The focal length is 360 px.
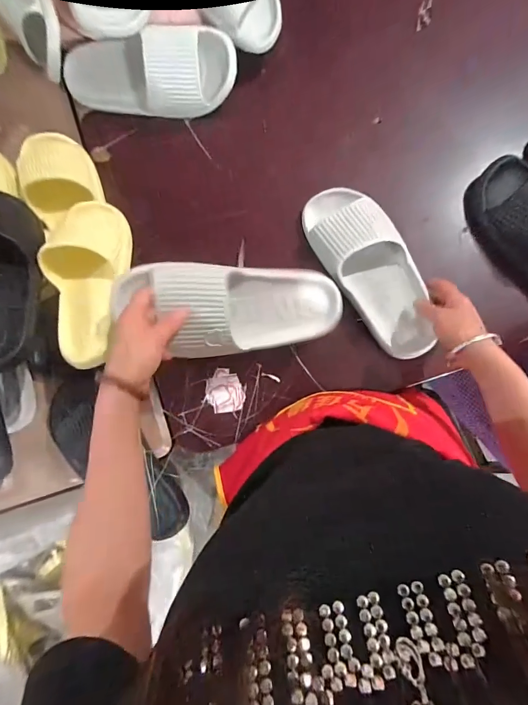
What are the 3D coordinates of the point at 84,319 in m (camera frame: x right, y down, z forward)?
(-0.235, -0.043, 0.472)

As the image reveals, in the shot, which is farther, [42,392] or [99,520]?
[42,392]

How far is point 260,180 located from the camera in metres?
0.579

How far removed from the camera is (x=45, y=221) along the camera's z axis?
52.7 centimetres

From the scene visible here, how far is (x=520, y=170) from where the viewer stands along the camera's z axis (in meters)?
0.502

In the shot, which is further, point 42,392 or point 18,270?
point 42,392

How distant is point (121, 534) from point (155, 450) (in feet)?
0.673

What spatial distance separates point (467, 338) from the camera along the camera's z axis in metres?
0.412

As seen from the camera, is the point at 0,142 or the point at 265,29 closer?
the point at 265,29

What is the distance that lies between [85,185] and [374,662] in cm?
63.3

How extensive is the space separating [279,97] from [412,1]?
276 millimetres

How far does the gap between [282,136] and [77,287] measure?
38.6 centimetres

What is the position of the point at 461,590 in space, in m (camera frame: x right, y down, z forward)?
(0.085, 0.103, 0.155)

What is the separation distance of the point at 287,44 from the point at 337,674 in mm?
712

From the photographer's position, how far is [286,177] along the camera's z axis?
1.906 feet

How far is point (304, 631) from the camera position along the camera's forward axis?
0.158 m

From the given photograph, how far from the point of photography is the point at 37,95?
0.572 m

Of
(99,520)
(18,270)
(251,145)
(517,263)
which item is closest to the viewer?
(99,520)

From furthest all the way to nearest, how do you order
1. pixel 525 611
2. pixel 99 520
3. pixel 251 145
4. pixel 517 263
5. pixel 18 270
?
1. pixel 251 145
2. pixel 517 263
3. pixel 18 270
4. pixel 99 520
5. pixel 525 611

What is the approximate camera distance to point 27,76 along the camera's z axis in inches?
21.88

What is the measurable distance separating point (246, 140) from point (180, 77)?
12.1 centimetres

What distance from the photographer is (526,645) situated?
0.140 metres

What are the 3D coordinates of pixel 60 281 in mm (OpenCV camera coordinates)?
(-270, -93, 475)
